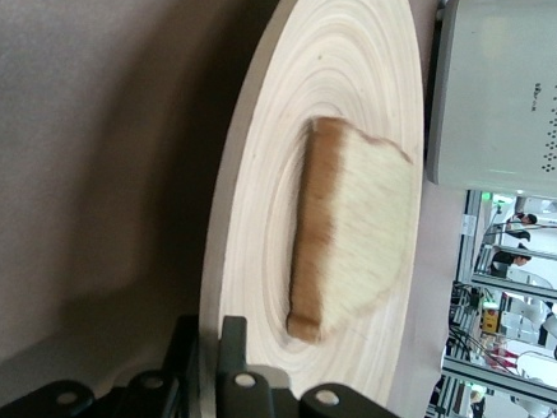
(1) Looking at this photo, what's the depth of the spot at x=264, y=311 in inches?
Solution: 9.0 inches
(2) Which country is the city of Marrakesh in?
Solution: Morocco
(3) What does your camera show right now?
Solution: A slice of bread rests on a round, wood-grained plate beside a white appliance, with black gripper fingers at the plate's edge and a busy room in the background.
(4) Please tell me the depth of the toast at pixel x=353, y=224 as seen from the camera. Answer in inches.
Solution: 10.5 inches
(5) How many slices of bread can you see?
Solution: Just one
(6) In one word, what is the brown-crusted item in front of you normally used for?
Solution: Eating
